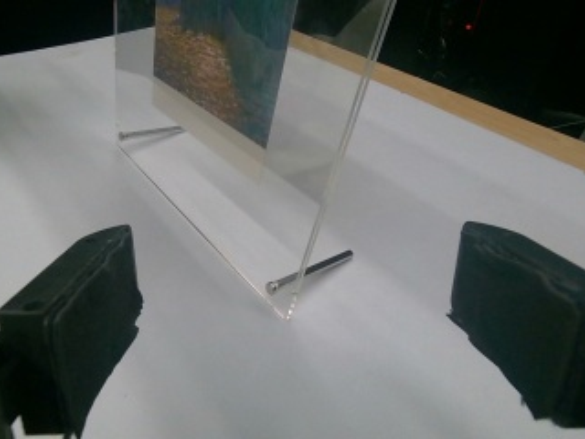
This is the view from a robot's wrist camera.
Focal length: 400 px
Prompt: What depth would a depth sensor at the camera report for the pin near (329,264)?
Response: I'd estimate 10.5 inches.

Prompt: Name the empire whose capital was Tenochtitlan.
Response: The Aztec Empire

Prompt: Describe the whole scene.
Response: A transparent frame with a colourful picture inside stands on a white tabletop, propped by thin metal rods. Two dark gripper fingers reach in from the left and right edges. Behind the table's light wooden edge, the background is mostly dark with a small red light.

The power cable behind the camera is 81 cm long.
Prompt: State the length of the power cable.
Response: 81 cm

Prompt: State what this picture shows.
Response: A clear picture stand holding a colourful print rests on a white surface between two dark gripper fingers.

Prompt: what depth is the spot at pixel (176,97) at
Response: 10.6 inches, roughly.

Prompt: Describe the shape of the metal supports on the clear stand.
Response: They are thin, straight cylindrical rods.

Prompt: Estimate depth: the spot at pixel (187,235).
Response: That's 11.0 inches.

